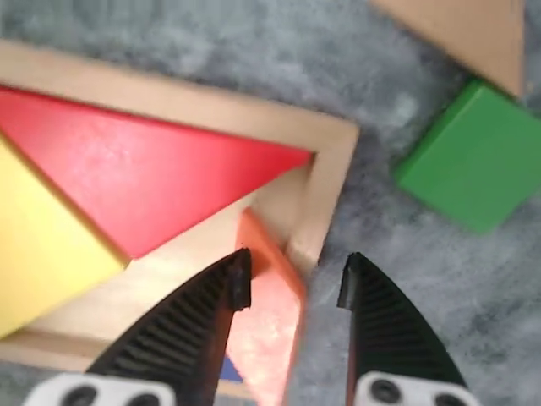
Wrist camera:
1. Who's farther from the camera here, the green square @ 478,161 or the spot at 491,244? Answer in a sentence.
The spot at 491,244 sits farther back.
2. Identify whichever of the spot at 174,110 and the spot at 79,335 lies farther from the camera. Answer in a sentence.
The spot at 79,335 is farther.
3. I'm trying to tell which is farther from the camera, the spot at 211,57 or the spot at 256,378. Answer in a sentence.
The spot at 256,378 sits farther back.
4. Is the spot at 155,339 more than 180 mm from where the picture was taken? True or false?
False
5. At what distance from the camera does the spot at 409,65 appear? A rough figure will do. Answer in a sentence.
The spot at 409,65 sits about 105 mm away.
6. Straight-line distance, the green square @ 478,161 to the spot at 491,244? A rough figure will do. Tell me briefly.
Best guess: 38 mm.
7. How much distance lies between the spot at 211,57 and the spot at 409,65, point to point? A rough figure will do. Tell me briefly.
Approximately 54 mm.
8. What's the straight distance from the spot at 174,110 over to the spot at 256,378? A rough figure will do. Answer in a sentence.
It comes to 102 mm.
